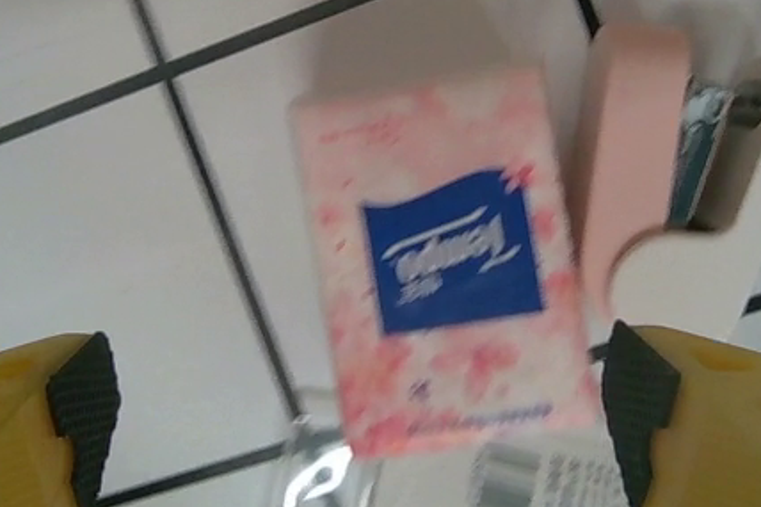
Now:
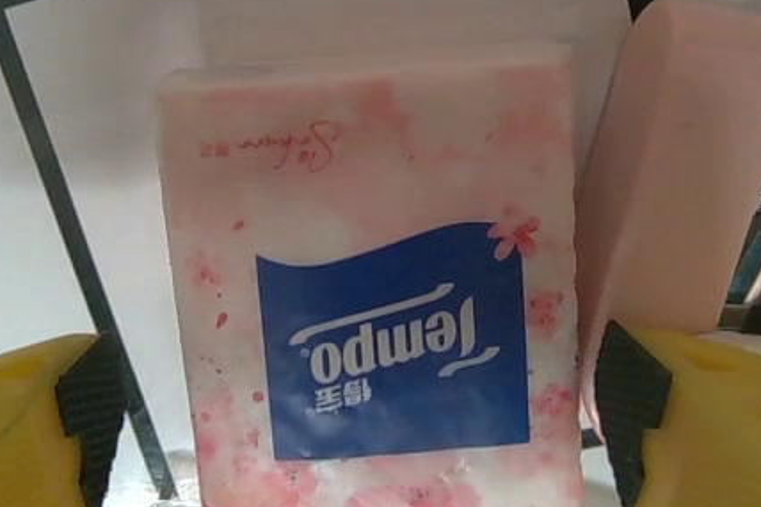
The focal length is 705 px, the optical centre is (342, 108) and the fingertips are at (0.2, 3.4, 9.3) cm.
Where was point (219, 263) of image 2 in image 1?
[336, 209]
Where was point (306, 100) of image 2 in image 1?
[382, 102]
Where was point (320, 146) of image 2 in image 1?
[393, 129]
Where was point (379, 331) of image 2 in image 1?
[439, 244]
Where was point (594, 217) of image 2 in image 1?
[574, 165]
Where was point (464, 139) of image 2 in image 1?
[481, 117]
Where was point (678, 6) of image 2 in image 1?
[612, 26]
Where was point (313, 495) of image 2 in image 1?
[410, 358]
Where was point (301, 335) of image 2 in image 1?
[390, 251]
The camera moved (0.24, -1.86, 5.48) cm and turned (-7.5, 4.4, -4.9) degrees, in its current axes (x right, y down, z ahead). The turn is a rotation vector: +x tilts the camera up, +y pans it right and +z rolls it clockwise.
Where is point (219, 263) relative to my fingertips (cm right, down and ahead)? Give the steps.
In image 1: (336, 209)
Lens distortion: small
Without the rotation = (336, 209) rotated by (7.5, -4.4, 4.9) degrees = (277, 113)
Disparity in y = 113 − 263 = -150 px
Pixels from centre = 113 − 108 = 5 px
Depth = (focal length × move down − pixels from centre × move ahead) / disparity = (705 × (-1.86) − 5 × 5.48) / (-150) = (-1311.3 − 27.4) / (-150) = -1338.7 / (-150) = 8.9 cm
Right of the camera = (x − centre x) × depth / focal length = (219 − 342) × 8.9 / 705 = -1.6 cm
Down from the camera = (y − centre y) × depth / focal length = (263 − 108) × 8.9 / 705 = 2.0 cm
From the fingertips = (right, down, depth) − fingertips = (-1.6, 2.0, 8.9) − (0.2, 3.4, 9.3) = (-1.8, -1.4, -0.4) cm
Between the fingers? maybe
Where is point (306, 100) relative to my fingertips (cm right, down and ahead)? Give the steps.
In image 1: (382, 102)
Lens distortion: small
Without the rotation = (382, 102) rotated by (7.5, -4.4, 4.9) degrees = (332, 10)
Disparity in y = 10 − 100 = -90 px
Pixels from centre = 10 − 108 = -98 px
Depth = (focal length × move down − pixels from centre × move ahead) / disparity = (705 × (-1.86) − (-98) × 5.48) / (-90) = (-1311.3 − (-537.04)) / (-90) = -774.26 / (-90) = 8.6 cm
Right of the camera = (x − centre x) × depth / focal length = (306 − 342) × 8.6 / 705 = -0.4 cm
Down from the camera = (y − centre y) × depth / focal length = (100 − 108) × 8.6 / 705 = -0.1 cm
From the fingertips = (right, down, depth) − fingertips = (-0.4, -0.1, 8.6) − (0.2, 3.4, 9.3) = (-0.6, -3.5, -0.7) cm
Between the fingers? no
